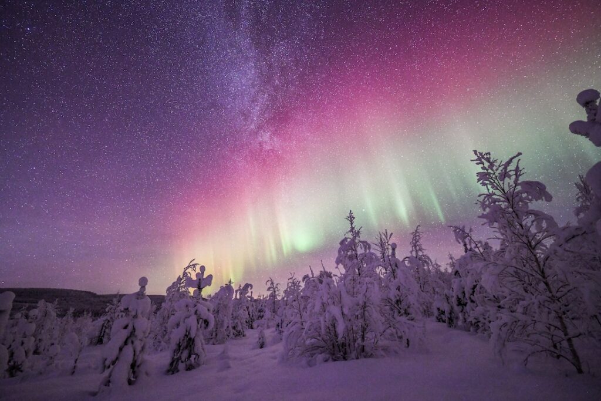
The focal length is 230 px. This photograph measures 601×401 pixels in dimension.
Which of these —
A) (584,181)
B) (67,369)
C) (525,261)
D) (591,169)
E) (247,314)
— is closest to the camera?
(591,169)

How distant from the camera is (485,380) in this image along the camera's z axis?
352 cm

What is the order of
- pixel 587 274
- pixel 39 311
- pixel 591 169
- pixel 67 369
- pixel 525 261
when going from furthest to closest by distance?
pixel 39 311
pixel 67 369
pixel 525 261
pixel 587 274
pixel 591 169

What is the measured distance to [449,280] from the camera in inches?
614

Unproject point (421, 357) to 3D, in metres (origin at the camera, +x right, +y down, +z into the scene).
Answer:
(2.67, 3.47, 5.13)

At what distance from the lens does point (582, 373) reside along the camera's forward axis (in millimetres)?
3521

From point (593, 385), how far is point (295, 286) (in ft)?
38.9

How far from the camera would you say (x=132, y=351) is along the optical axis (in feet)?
20.0

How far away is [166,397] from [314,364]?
3.23 m

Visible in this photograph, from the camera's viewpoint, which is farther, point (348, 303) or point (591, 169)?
point (348, 303)

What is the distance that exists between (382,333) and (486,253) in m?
3.81

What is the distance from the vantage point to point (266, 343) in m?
11.8

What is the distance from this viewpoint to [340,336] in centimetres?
495

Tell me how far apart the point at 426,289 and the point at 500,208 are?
11319mm

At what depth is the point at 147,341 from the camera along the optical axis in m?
6.36

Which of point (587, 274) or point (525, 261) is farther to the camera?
point (525, 261)

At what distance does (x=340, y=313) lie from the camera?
214 inches

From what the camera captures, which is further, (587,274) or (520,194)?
(520,194)

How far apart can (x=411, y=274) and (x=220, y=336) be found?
1332 centimetres

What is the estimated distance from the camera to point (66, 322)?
930 inches

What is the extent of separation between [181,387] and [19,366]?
9154 millimetres

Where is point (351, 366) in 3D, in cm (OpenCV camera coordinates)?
(102, 335, 467)

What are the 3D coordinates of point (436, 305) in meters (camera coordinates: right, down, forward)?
(5.79, 4.43, 9.83)
